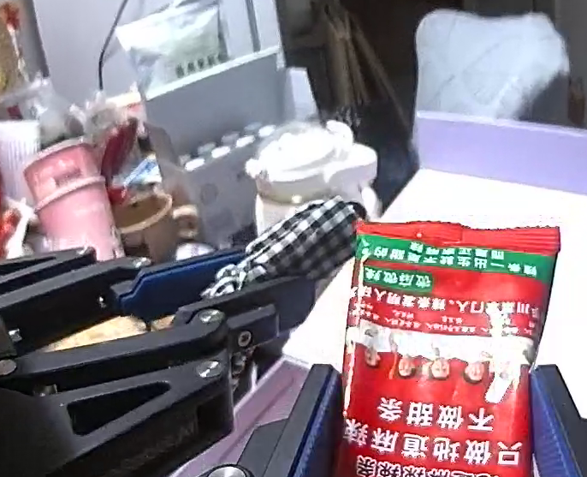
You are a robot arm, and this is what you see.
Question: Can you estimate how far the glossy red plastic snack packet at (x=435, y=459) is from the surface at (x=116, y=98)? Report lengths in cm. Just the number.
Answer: 84.9

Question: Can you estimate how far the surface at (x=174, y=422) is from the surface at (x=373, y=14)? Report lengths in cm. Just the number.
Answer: 380.5

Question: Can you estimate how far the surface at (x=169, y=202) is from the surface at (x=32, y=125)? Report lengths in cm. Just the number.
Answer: 20.2

